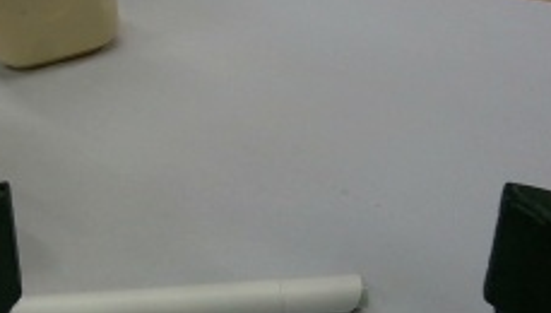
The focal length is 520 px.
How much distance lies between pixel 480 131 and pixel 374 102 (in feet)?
0.168

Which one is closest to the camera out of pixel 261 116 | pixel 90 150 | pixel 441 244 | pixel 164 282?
pixel 164 282

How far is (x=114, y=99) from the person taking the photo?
274 mm

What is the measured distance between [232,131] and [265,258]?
8.0 cm

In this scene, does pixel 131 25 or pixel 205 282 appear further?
pixel 131 25

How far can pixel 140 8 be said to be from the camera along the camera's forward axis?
36.3 cm

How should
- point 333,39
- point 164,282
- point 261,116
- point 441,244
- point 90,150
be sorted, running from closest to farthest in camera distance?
point 164,282
point 441,244
point 90,150
point 261,116
point 333,39

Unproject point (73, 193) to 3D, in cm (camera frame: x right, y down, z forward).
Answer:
(-8.8, 1.6, 21.9)

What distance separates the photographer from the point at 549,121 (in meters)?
0.270

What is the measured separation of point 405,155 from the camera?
246 mm

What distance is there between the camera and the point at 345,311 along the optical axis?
0.179 metres

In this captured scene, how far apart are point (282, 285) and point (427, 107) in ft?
0.462

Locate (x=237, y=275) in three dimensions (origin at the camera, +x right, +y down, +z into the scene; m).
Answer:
(-0.015, 0.044, 0.191)

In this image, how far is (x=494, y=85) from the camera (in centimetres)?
29.4

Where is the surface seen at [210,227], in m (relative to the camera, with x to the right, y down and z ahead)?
(-0.027, 0.029, 0.208)

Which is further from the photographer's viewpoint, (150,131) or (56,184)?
(150,131)

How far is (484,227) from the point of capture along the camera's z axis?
0.215 metres

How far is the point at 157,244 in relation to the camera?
0.200 m

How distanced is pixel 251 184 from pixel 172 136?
0.052 meters

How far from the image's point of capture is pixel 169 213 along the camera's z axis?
0.699ft

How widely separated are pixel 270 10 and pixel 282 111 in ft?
0.385

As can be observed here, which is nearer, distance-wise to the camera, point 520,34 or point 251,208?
point 251,208

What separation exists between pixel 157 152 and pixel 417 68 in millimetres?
155
